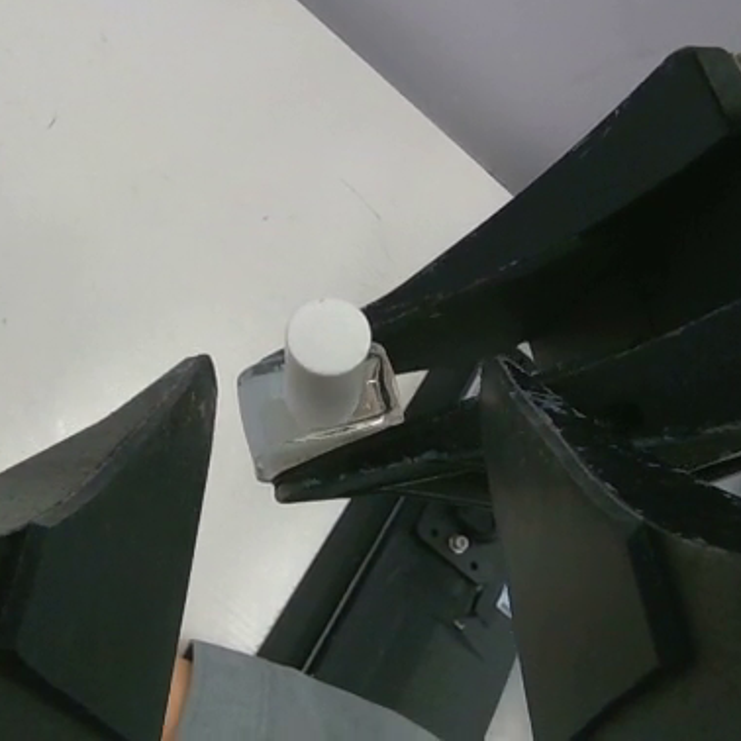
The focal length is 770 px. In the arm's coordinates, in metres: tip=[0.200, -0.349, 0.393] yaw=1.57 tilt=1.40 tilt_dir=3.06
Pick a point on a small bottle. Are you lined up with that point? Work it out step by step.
Small bottle: at (322, 393)
Going straight down, the gripper lands at: (347, 370)
Gap right in the picture ≈ -0.003 m
Gap up in the picture ≈ -0.004 m
Picture right, in the arm's axes = (cos(yaw), sin(yaw)) = (cos(1.57), sin(1.57)) = (0.001, 1.000)
Picture up, in the arm's axes = (-sin(yaw), cos(yaw)) = (-1.000, 0.001)
Move = gap right × picture right + gap up × picture up = -0.003 × (0.001, 1.000) + (-0.004) × (-1.000, 0.001) = (0.004, -0.003) m
Goal = tip + move = (0.200, -0.349) + (0.004, -0.003) = (0.204, -0.352) m
Length of the move = √(0.004² + (-0.003)²) = 0.005 m
Lined up (within 0.02 m)? 0.005 < 0.02, so yes
